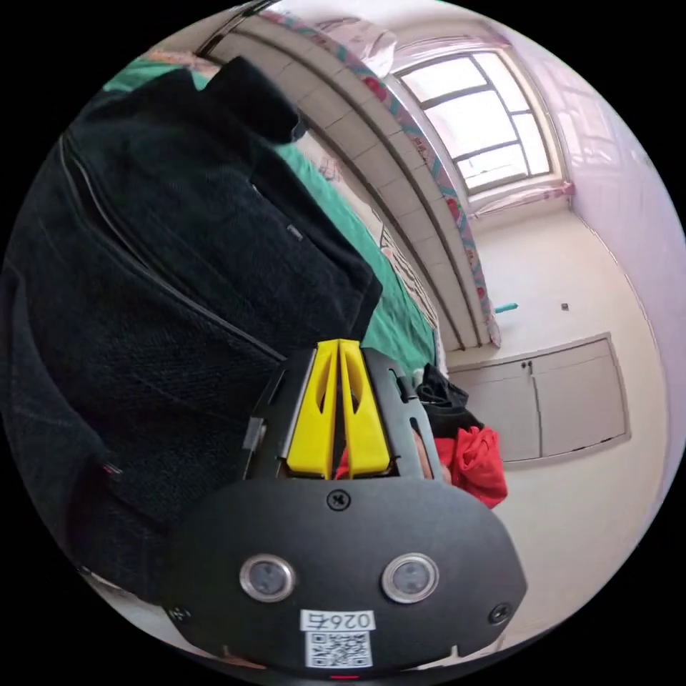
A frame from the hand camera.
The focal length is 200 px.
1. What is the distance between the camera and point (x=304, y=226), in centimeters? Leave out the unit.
31
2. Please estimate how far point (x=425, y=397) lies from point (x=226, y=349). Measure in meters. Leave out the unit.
0.44
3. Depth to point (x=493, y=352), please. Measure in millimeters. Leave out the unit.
2310
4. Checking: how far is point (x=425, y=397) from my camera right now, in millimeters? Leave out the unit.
459
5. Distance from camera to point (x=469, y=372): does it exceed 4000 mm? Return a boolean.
False
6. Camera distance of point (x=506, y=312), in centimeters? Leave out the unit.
233
